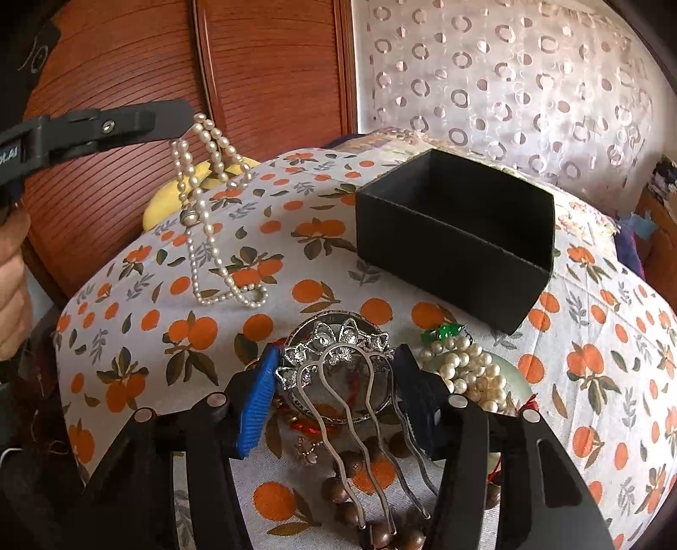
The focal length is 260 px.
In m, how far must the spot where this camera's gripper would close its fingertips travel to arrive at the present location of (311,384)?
0.022

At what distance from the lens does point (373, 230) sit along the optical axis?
0.167 metres

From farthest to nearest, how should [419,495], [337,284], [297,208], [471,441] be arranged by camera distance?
[297,208] → [337,284] → [419,495] → [471,441]

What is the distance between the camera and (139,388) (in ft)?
0.426

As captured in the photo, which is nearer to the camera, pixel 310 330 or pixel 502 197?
pixel 310 330

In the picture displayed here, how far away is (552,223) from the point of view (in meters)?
0.128

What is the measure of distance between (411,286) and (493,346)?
0.231ft

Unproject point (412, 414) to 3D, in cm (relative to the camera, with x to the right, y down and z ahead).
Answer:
(2.5, 4.4, 7.8)

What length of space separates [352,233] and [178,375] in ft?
0.575

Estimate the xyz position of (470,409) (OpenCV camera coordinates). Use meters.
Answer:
(0.042, 0.039, 0.068)

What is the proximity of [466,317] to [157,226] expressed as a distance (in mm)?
353

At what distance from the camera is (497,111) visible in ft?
4.181

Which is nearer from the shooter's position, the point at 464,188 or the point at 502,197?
the point at 502,197

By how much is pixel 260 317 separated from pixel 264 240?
86mm

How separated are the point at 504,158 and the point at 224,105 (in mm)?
1863

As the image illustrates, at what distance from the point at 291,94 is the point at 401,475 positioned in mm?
1150

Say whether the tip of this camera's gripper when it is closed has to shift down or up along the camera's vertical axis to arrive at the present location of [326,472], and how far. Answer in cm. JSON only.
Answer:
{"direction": "down", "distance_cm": 5.2}

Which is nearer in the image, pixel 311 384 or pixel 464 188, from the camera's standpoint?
pixel 311 384

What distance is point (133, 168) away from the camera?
20.95 inches

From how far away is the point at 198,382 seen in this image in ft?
0.445

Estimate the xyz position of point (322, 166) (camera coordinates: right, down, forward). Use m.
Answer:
(-0.020, -0.165, 0.336)

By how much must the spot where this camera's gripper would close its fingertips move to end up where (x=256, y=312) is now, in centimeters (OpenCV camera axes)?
(-5.6, -1.8, 4.1)

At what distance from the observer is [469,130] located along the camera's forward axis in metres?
1.524

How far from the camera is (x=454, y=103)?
1445mm

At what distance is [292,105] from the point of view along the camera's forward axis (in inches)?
34.00

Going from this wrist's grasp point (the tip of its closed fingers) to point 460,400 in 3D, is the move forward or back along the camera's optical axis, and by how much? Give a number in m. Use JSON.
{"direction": "back", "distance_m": 0.057}

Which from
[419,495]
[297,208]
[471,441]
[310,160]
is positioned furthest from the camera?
[310,160]
